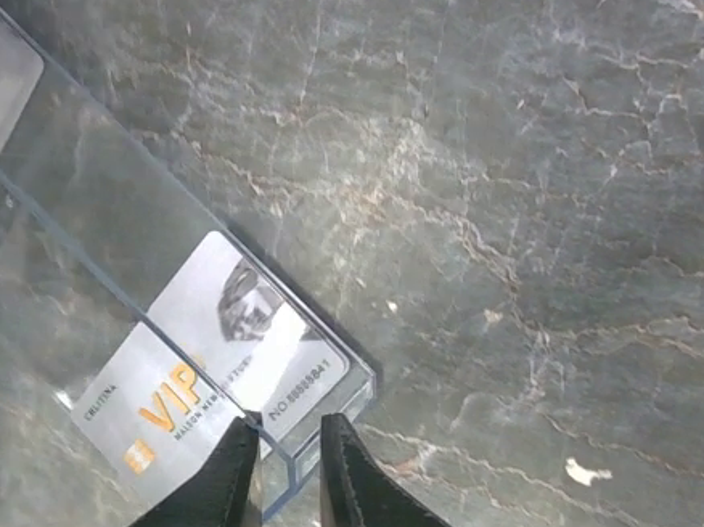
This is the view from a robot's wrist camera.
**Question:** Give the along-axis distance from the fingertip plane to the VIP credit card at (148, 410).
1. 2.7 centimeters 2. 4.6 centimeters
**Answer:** 2.

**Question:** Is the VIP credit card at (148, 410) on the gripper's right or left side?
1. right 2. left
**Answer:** 2.

